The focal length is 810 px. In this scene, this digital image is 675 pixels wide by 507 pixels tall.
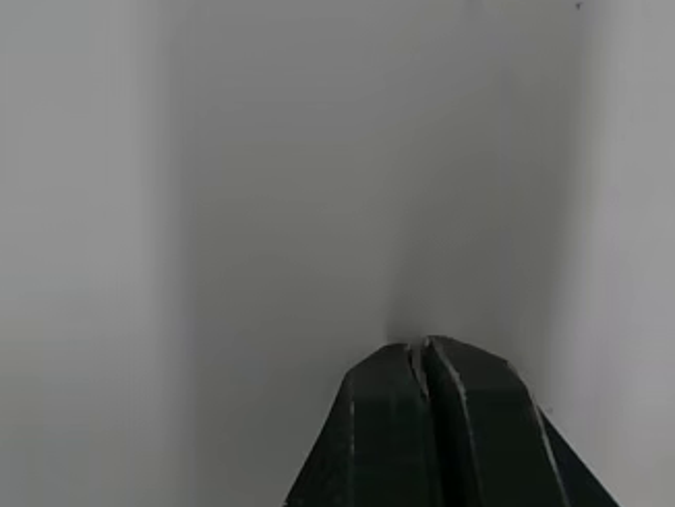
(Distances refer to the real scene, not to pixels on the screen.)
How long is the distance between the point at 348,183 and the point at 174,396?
33 mm

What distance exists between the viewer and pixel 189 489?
10.0 cm

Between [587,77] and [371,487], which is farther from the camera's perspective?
[587,77]

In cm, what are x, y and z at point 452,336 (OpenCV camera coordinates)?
(1.4, 1.0, 9.7)

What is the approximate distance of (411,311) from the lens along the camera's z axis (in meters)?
0.096

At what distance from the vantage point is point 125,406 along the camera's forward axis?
96 mm

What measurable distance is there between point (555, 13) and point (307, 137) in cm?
2.9

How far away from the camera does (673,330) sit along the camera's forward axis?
0.098 m

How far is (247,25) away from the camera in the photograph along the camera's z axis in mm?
83

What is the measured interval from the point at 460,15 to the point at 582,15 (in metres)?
0.013

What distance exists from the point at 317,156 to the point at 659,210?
4.0 cm

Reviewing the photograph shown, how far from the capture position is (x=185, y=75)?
8.5 centimetres

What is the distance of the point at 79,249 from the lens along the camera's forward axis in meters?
0.090

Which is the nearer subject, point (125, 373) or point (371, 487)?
point (371, 487)

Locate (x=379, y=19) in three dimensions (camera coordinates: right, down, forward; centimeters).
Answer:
(0.4, -2.4, 8.4)

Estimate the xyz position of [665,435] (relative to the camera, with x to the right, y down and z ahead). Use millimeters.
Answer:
(43, 24, 103)

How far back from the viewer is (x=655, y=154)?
9.1 cm

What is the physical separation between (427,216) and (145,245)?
0.032m

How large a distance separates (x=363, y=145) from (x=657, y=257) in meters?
0.038

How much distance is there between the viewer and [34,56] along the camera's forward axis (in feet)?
0.273

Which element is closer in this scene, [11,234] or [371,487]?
[371,487]
